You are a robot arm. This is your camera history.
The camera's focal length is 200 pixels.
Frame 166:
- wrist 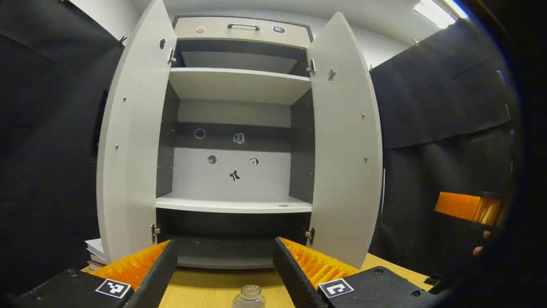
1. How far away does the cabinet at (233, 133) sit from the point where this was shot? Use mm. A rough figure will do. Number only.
774
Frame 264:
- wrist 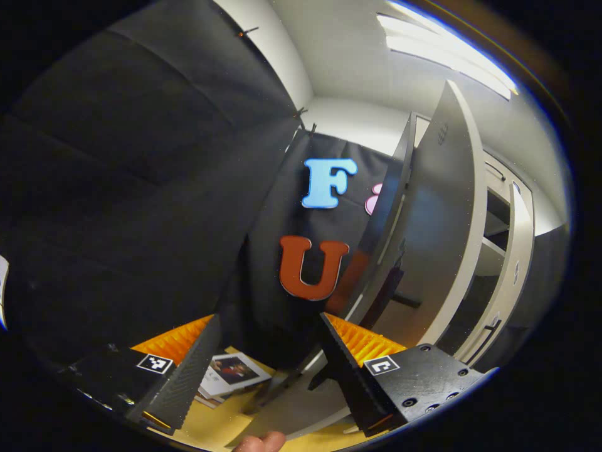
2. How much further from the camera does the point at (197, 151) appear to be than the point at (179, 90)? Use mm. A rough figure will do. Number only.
202
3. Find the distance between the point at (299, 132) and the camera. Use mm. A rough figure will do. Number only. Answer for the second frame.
1190
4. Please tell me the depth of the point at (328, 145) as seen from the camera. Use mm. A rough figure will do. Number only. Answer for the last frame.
1149
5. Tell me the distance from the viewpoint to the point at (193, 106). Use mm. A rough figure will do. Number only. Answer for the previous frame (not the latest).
739
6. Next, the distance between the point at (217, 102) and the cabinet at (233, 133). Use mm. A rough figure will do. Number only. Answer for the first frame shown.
165
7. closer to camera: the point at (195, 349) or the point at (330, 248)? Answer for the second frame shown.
point at (195, 349)
